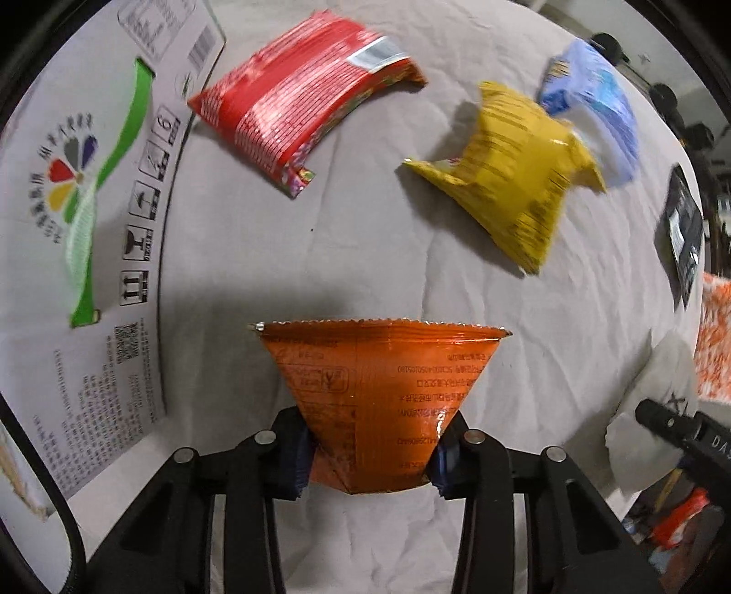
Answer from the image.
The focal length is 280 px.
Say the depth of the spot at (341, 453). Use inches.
2.8in

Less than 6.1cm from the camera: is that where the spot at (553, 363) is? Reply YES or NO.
NO

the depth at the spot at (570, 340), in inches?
4.3in

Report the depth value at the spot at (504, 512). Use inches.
1.8in

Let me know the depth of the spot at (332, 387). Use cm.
7.3cm

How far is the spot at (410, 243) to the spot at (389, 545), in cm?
16.2cm

